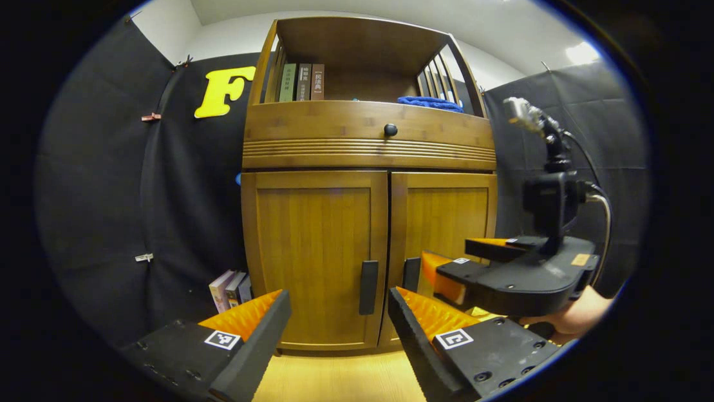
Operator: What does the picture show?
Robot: A fisheye view of a brown wooden cabinet with two closed doors, a drawer and an open shelf, with black and orange grippers in front of it and dark curtains around it.
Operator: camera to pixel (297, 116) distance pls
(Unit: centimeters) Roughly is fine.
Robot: 36 centimeters
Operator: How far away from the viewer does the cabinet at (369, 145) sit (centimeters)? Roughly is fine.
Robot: 38 centimeters
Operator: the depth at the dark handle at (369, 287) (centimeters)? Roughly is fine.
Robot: 36 centimeters
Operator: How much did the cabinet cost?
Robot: The photo can't tell us what the cabinet cost.
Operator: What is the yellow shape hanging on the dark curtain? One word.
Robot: Letter
